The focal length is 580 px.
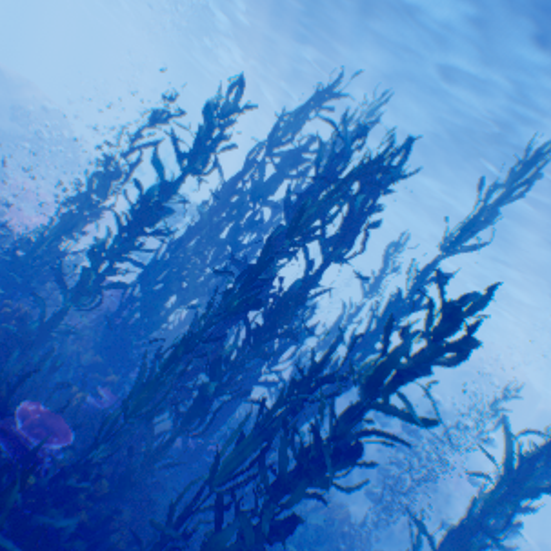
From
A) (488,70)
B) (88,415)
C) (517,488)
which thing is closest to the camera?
(517,488)

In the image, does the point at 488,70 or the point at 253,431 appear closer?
the point at 253,431

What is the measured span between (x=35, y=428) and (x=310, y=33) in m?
22.1

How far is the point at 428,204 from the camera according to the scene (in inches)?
1353

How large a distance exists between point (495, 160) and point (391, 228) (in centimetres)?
2667

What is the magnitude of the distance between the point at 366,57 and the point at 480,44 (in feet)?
23.0

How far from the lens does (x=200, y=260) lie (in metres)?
10.8

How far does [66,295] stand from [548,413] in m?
35.3

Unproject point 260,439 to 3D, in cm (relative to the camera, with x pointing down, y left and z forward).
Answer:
(182, 18, 655)

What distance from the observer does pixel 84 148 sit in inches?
1342

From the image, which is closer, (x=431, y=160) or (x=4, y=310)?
(x=4, y=310)

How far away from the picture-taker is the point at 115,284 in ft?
29.6

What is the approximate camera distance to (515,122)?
18620mm

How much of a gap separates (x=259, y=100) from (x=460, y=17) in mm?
29494

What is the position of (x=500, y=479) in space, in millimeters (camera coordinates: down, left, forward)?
(2671, -2953, 7845)

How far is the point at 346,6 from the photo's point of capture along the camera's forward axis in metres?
20.1

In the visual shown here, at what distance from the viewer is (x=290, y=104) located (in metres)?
37.9

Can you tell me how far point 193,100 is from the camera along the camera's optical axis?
72.4 m

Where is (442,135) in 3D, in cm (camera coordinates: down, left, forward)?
(-573, -675, 2379)

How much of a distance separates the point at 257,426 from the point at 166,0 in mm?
37806

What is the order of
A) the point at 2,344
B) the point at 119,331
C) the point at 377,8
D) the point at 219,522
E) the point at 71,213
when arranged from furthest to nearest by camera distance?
the point at 377,8 → the point at 119,331 → the point at 71,213 → the point at 2,344 → the point at 219,522

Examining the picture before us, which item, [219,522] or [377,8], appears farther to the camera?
[377,8]

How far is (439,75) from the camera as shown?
1955cm
